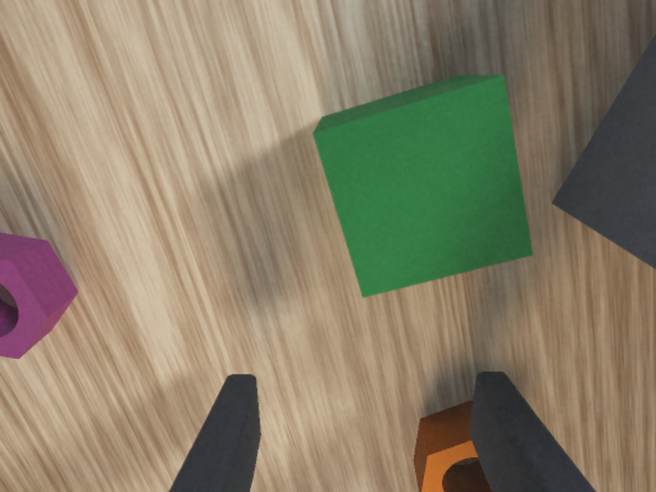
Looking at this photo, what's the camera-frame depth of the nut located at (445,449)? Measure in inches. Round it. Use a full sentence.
The distance from the camera to the nut located at (445,449) is 6 inches.
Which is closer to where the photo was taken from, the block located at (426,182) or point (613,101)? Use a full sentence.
In the depth comparison of the block located at (426,182) and point (613,101), the closer one is the block located at (426,182).
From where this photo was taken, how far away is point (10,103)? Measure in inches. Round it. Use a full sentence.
The camera depth at point (10,103) is 5 inches.
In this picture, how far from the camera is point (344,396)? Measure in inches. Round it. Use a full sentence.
The distance from the camera to point (344,396) is 6 inches.
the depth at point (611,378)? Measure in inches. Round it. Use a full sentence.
Point (611,378) appears at a camera distance of 6 inches.
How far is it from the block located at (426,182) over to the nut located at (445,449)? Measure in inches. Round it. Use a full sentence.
The straight-line distance between the block located at (426,182) and the nut located at (445,449) is 4 inches.
